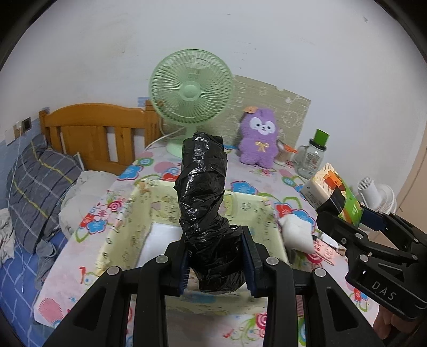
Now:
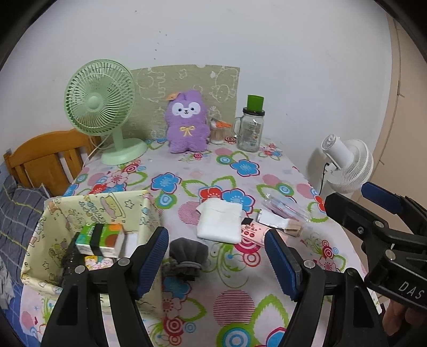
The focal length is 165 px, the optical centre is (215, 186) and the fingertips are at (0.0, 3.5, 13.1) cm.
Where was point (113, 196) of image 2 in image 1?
[233, 195]
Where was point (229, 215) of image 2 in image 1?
[305, 231]
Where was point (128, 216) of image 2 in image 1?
[238, 217]
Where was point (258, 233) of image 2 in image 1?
[322, 249]
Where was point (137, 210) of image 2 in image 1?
[250, 213]
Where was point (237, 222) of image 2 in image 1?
[310, 238]
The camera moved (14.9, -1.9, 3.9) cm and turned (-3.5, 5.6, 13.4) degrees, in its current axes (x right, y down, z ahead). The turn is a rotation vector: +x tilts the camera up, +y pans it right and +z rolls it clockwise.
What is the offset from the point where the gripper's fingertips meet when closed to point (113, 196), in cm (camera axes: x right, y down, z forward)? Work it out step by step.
Match in image 1: (233, 195)
Lens distortion: too large to triangulate
Depth by eye ≈ 20.0 cm
Right of the camera ≈ -14.4 cm
Down from the camera ≈ 1.4 cm
From the fingertips = (right, down, depth) − fingertips = (-14.4, 1.4, 20.0) − (0.0, 3.5, 13.1) = (-14.4, -2.1, 6.9) cm
If I closed now, would that point be between the fingertips? no
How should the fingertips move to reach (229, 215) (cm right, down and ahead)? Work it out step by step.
Match in image 1: (305, 231)
Lens distortion: too large to triangulate
Depth by eye ≈ 28.2 cm
Right of the camera ≈ 2.5 cm
Down from the camera ≈ 5.1 cm
From the fingertips = (right, down, depth) − fingertips = (2.5, 5.1, 28.2) − (0.0, 3.5, 13.1) = (2.5, 1.6, 15.1) cm
If I closed now, would that point be between the fingertips? no
